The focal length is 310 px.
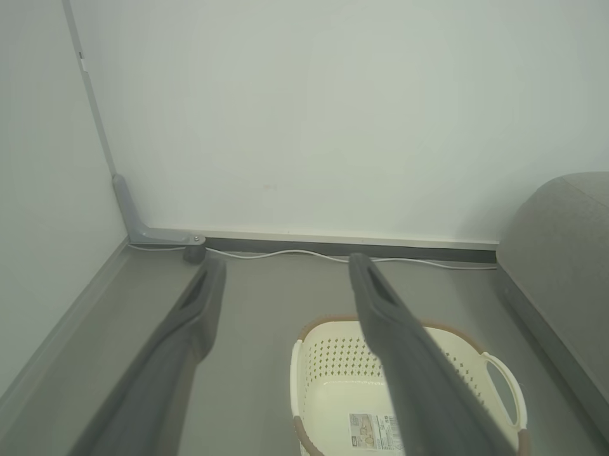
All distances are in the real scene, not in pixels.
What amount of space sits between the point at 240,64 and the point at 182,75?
132mm

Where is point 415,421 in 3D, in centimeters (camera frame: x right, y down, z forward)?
(2.4, 4.1, 6.4)

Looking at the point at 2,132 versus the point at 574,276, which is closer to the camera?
the point at 2,132

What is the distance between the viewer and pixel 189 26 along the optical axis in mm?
625

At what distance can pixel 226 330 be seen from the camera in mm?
692

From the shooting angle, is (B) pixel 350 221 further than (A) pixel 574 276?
Yes

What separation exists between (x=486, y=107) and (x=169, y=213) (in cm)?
85.4

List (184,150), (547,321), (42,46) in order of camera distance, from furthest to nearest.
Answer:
(184,150), (547,321), (42,46)

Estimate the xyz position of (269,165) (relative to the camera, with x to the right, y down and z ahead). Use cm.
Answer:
(-8.7, -16.1, 80.3)

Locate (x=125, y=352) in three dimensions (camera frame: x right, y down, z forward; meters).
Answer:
(-0.380, 0.265, 0.630)

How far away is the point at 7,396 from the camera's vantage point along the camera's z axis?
0.472 metres

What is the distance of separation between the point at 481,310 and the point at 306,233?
0.504 metres

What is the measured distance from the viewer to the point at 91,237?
0.700m

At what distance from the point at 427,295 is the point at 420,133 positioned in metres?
0.414

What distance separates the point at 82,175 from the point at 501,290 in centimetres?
108.9

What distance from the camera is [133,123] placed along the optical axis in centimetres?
73.5

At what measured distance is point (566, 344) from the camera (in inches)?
21.46

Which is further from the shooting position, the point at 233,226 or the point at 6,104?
the point at 233,226

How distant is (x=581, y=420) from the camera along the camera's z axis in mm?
537

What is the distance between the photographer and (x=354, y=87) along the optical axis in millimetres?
695

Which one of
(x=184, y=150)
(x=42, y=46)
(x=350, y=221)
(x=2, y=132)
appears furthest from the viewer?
(x=350, y=221)

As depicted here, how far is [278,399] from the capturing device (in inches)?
21.99

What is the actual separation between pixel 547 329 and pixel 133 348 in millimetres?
853
